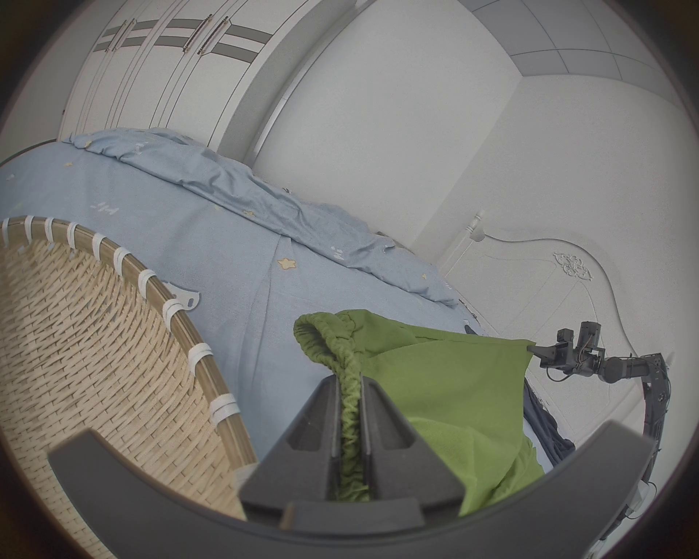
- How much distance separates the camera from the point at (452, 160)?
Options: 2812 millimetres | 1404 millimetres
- 1404 millimetres
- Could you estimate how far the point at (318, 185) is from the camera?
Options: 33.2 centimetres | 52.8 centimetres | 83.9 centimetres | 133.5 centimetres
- 133.5 centimetres
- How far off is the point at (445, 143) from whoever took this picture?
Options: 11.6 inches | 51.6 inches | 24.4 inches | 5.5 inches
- 51.6 inches
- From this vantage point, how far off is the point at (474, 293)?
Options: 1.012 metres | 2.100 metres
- 1.012 metres
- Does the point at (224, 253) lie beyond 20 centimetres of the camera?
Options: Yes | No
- Yes
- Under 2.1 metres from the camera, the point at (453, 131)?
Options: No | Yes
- Yes
